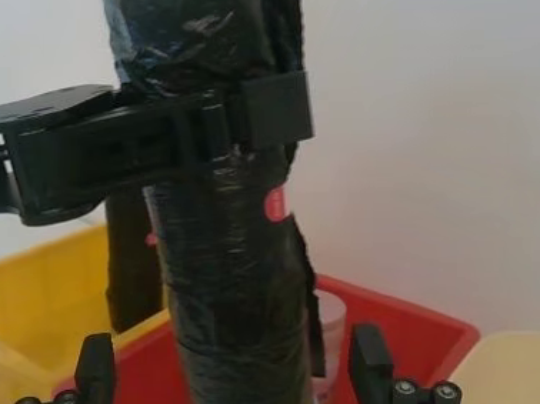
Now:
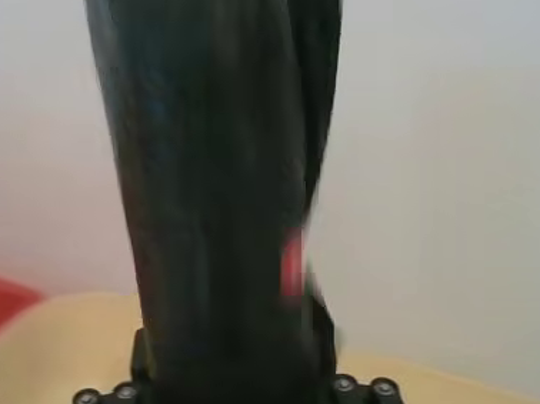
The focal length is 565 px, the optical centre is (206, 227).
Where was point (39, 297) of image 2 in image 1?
[474, 331]
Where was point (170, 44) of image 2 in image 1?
moved
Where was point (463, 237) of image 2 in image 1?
out of view
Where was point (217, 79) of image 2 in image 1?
moved
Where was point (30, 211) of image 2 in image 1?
[442, 244]
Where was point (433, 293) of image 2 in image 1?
out of view
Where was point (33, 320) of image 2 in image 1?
[483, 352]
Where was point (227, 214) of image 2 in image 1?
moved
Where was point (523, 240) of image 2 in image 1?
out of view
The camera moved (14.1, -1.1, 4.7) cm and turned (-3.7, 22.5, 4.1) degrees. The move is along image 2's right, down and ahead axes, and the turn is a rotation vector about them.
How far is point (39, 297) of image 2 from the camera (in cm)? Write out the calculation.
Same point in image 1: (474, 331)
Lens distortion: small
Without the rotation = (474, 331) rotated by (3.7, -22.5, -4.1) degrees = (238, 275)
Shift in x = 238 - 39 = 199 px
Pixels from centre = 238 - 206 = 32 px
Depth = (focal length * move right - pixels from centre * move ahead) / shift = (565 * 14.1 - 32 * 4.7) / 199 = (7966.5 - 150.4) / 199 = 7816.1 / 199 = 39.3 cm
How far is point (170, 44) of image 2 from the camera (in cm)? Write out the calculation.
Same point in image 1: it moved, so can't triangulate
Estimated depth ≈ 10.0 cm
